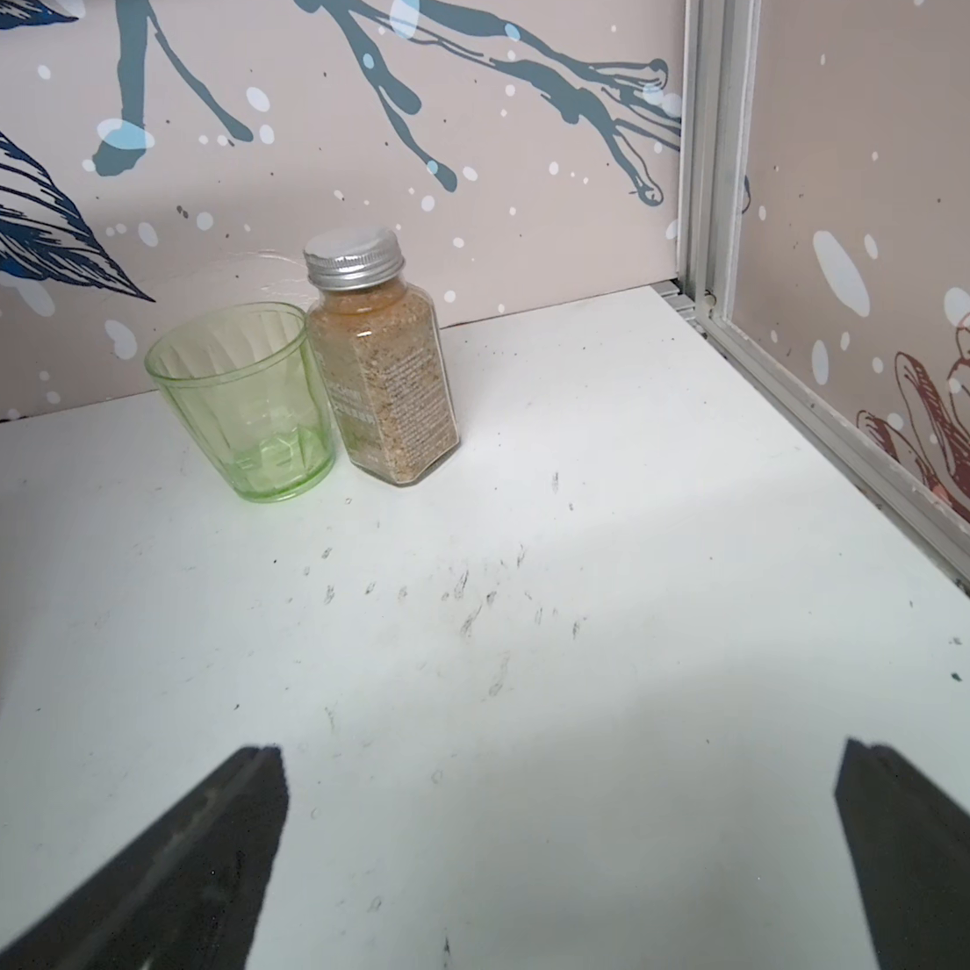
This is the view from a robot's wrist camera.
lateral gap to the green cup = Left by 14 centimetres.
